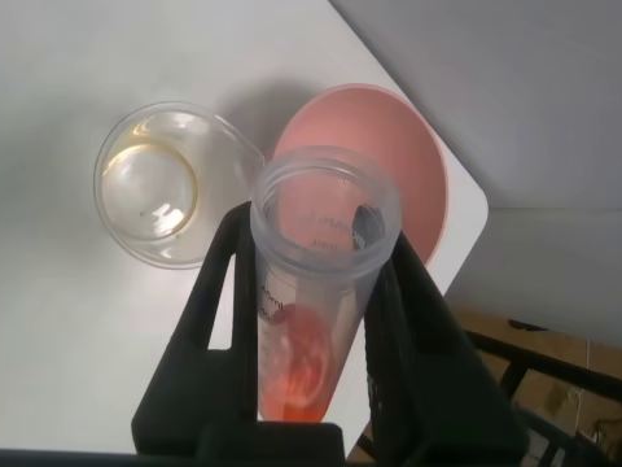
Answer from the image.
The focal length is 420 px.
i need the depth for the cup at pixel column 167, row 182
29.0 centimeters.

I'm checking: the bowl at pixel column 411, row 155 further than 20 centimeters from the camera? (yes/no)
Yes.

What's the camera's distance to the red tube at pixel column 306, row 292?
9.8 centimeters.

